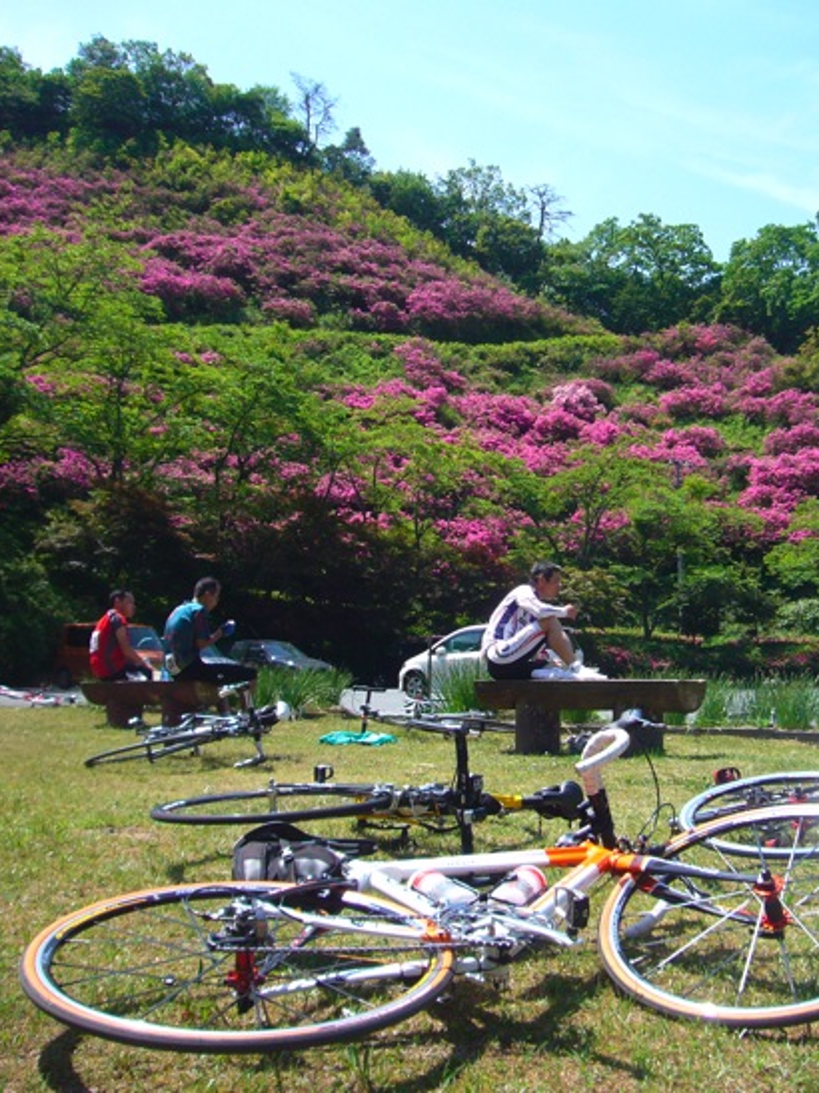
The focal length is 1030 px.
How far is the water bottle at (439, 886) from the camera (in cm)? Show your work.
Endpoints: (411, 876), (471, 904)
Physical size ≈ 18.0 cm
Size in pixels = √((471 - 411)² + (904 - 876)²) = 66 px
Depth = focal length · physical size / size in pixels = 1030 · 18.0 / 66 = 280.9 cm
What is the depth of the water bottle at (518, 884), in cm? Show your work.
Endpoints: (500, 903), (537, 867)
Physical size ≈ 14.4 cm
Size in pixels = √((537 - 500)² + (903 - 867)²) = 52 px
Depth = focal length · physical size / size in pixels = 1030 · 14.4 / 52 = 285.2 cm
